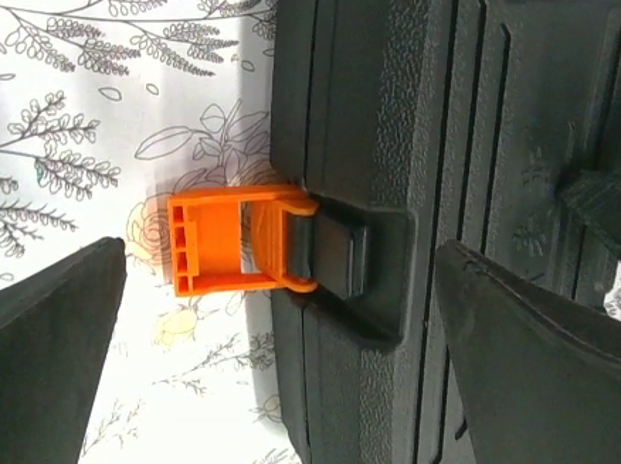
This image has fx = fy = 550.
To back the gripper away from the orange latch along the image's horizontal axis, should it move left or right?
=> right
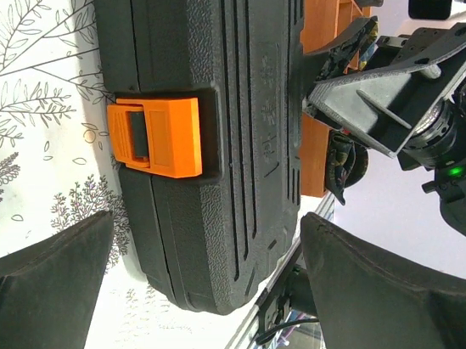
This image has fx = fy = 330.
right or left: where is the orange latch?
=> left
